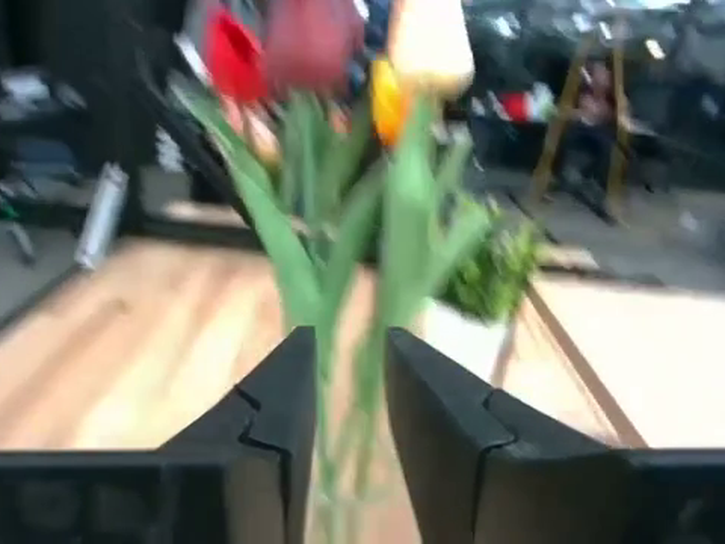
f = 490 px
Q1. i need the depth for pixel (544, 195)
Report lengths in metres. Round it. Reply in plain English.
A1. Pixel (544, 195) sits 4.4 m from the camera.

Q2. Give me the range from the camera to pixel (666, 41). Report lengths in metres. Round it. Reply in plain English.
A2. Pixel (666, 41) has a depth from the camera of 4.2 m.

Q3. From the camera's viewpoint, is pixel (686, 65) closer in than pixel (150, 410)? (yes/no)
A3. no

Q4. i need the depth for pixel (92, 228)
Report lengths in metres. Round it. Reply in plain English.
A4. Pixel (92, 228) appears at a camera distance of 0.6 m.

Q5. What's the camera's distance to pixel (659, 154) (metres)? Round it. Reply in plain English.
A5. Pixel (659, 154) has a depth from the camera of 4.5 m.

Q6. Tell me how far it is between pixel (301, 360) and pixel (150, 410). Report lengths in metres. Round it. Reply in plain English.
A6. A string stretched from pixel (301, 360) to pixel (150, 410) would measure 0.4 m.

